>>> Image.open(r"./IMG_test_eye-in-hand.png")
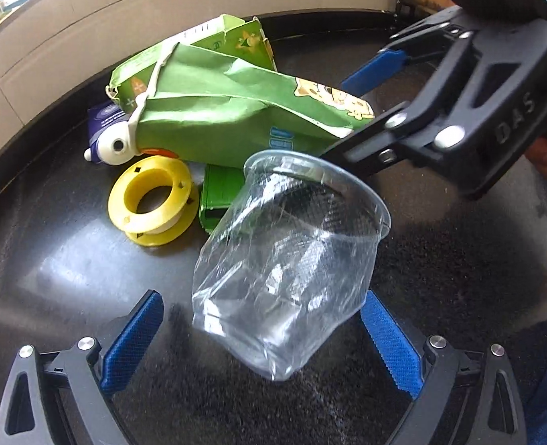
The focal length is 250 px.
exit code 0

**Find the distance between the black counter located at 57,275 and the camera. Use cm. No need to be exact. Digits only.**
12

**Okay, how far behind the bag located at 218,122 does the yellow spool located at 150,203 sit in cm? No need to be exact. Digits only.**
5

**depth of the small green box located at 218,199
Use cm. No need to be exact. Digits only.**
12

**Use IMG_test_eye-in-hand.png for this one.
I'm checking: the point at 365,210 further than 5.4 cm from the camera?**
Yes.

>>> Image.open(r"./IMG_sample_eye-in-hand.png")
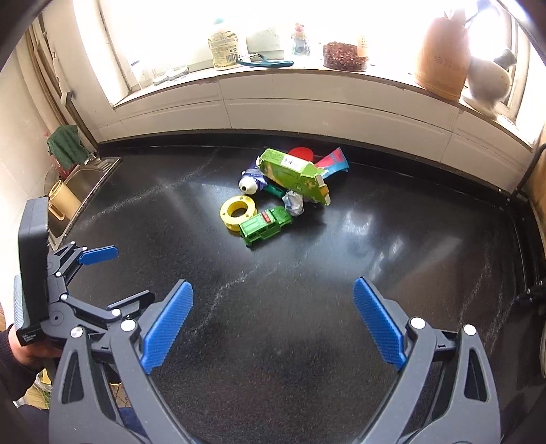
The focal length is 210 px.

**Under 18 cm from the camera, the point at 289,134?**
No.

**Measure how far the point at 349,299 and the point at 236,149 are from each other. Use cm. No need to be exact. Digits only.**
37

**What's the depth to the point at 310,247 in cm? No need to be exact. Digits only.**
29

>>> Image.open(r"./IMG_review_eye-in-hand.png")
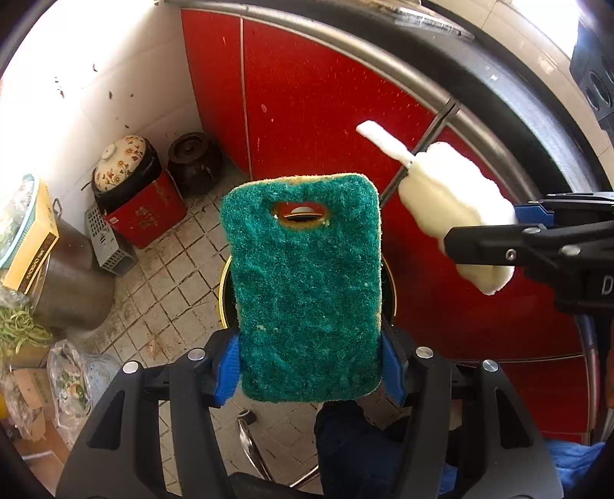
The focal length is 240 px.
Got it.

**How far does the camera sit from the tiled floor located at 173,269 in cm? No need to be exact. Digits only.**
77

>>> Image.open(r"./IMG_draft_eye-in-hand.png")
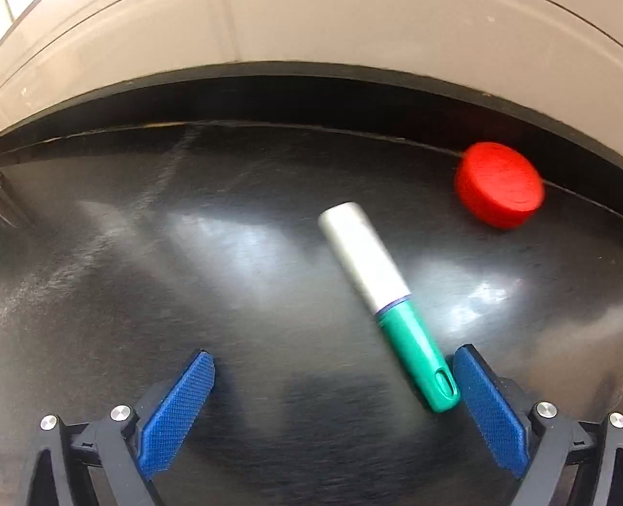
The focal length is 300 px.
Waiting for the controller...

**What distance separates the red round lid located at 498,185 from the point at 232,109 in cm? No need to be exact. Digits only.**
17

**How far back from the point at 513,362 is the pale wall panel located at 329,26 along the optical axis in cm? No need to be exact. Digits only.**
3

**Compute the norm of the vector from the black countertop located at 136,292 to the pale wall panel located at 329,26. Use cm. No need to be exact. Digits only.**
17

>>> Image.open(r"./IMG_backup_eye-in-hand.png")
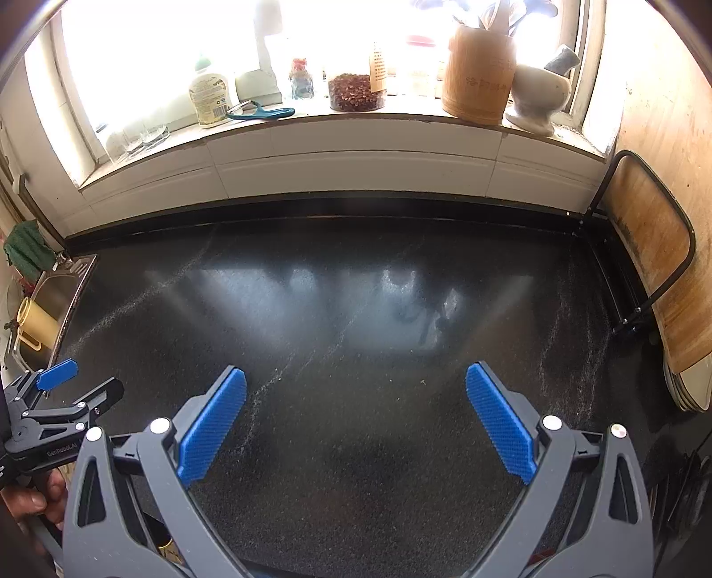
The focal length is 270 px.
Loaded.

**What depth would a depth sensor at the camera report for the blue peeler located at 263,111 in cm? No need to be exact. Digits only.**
33

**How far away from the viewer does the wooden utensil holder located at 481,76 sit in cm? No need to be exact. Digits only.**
23

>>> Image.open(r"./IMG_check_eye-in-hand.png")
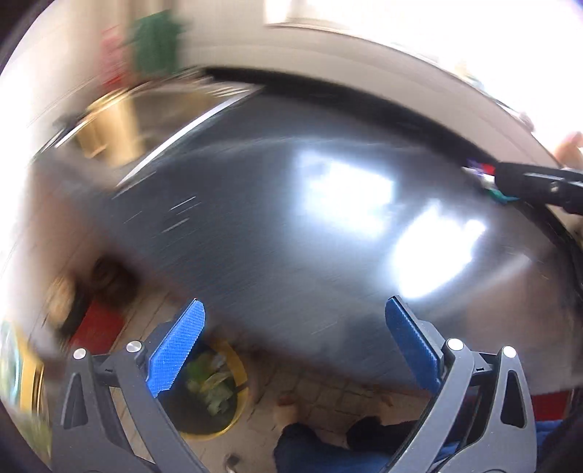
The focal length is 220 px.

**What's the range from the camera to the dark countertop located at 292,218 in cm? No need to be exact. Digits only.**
24

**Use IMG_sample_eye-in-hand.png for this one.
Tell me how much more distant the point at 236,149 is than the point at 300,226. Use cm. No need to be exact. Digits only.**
13

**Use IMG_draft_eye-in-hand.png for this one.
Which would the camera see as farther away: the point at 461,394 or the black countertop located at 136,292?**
black countertop located at 136,292

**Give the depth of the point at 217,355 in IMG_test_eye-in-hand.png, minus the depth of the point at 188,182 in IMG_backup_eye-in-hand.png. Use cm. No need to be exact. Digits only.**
-29

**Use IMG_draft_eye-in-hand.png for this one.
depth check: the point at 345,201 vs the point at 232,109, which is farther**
point at 232,109

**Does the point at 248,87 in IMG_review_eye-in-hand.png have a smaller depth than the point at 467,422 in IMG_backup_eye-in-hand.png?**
No.

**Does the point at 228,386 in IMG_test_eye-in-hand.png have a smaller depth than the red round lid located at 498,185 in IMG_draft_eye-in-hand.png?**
Yes.

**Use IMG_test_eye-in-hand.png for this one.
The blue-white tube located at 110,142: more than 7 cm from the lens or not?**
Yes.

